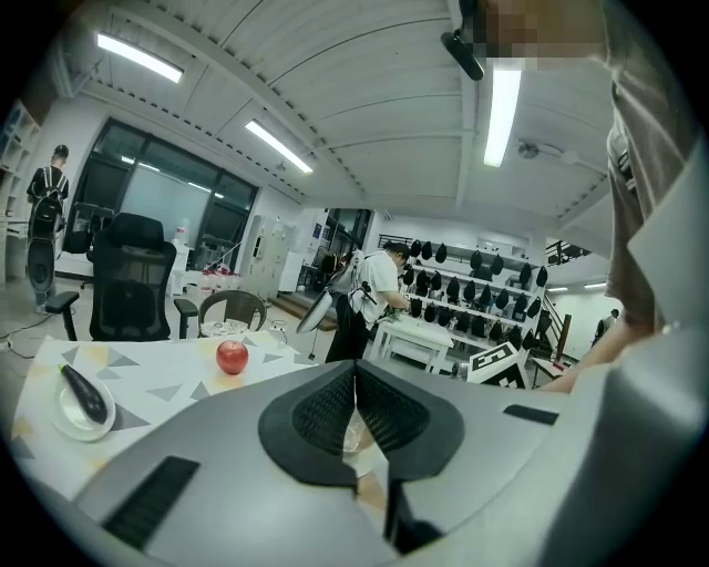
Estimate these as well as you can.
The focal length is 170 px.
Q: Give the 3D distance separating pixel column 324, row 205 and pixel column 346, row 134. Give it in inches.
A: It's about 88.4 in.
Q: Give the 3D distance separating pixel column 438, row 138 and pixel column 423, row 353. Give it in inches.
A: It's about 116.0 in.
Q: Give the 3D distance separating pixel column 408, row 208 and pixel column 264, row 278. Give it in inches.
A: It's about 133.0 in.
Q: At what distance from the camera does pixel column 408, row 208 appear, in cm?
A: 310.4 cm from the camera.
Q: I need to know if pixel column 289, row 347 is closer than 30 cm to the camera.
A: no
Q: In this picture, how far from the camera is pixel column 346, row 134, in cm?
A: I'd estimate 185.0 cm.
